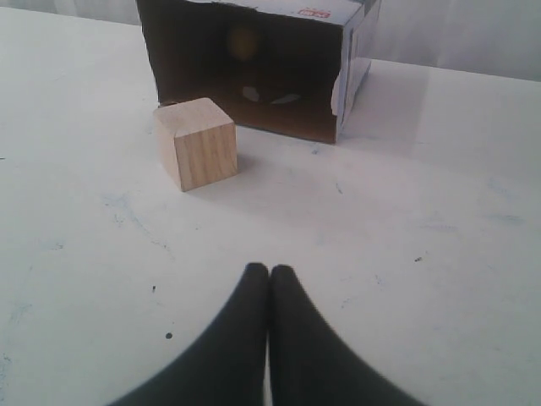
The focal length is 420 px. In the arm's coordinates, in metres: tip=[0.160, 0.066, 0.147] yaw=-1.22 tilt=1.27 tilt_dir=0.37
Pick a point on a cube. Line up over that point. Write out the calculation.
Cube: pixel (197, 142)
Spot straight below the gripper: below the image
Offset right in the image: about -0.068 m
Offset up in the image: about 0.245 m
Image right, in the arm's axes = (cos(yaw), sin(yaw)) = (cos(-1.22), sin(-1.22)) = (0.344, -0.939)
Image up, in the arm's axes = (-sin(yaw), cos(yaw)) = (0.939, 0.344)
Move = offset right * image right + offset up * image up = -0.068 * (0.344, -0.939) + 0.245 * (0.939, 0.344) = (0.207, 0.148) m
Goal = tip + move = (0.160, 0.066) + (0.207, 0.148) = (0.367, 0.214) m
Length of the move = sqrt(0.207^2 + 0.148^2) = 0.254 m
Already lined up (within 0.02 m)? 0.254 >= 0.02, so no
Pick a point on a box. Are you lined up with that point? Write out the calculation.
Box: pixel (254, 68)
Spot straight below the gripper: below the image
Offset right in the image: about -0.019 m
Offset up in the image: about 0.365 m
Image right, in the arm's axes = (cos(yaw), sin(yaw)) = (cos(-1.22), sin(-1.22)) = (0.344, -0.939)
Image up, in the arm's axes = (-sin(yaw), cos(yaw)) = (0.939, 0.344)
Move = offset right * image right + offset up * image up = -0.019 * (0.344, -0.939) + 0.365 * (0.939, 0.344) = (0.336, 0.143) m
Goal = tip + move = (0.160, 0.066) + (0.336, 0.143) = (0.496, 0.209) m
Length of the move = sqrt(0.336^2 + 0.143^2) = 0.365 m
Lined up (within 0.02 m)? 0.365 >= 0.02, so no
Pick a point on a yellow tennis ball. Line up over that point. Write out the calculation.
Yellow tennis ball: pixel (243, 40)
Spot straight below the gripper: below the image
Offset right in the image: about -0.028 m
Offset up in the image: about 0.369 m
Image right, in the arm's axes = (cos(yaw), sin(yaw)) = (cos(-1.22), sin(-1.22)) = (0.344, -0.939)
Image up, in the arm's axes = (-sin(yaw), cos(yaw)) = (0.939, 0.344)
Move = offset right * image right + offset up * image up = -0.028 * (0.344, -0.939) + 0.369 * (0.939, 0.344) = (0.337, 0.153) m
Goal = tip + move = (0.160, 0.066) + (0.337, 0.153) = (0.497, 0.219) m
Length of the move = sqrt(0.337^2 + 0.153^2) = 0.370 m
Already lined up (within 0.02 m)? 0.370 >= 0.02, so no
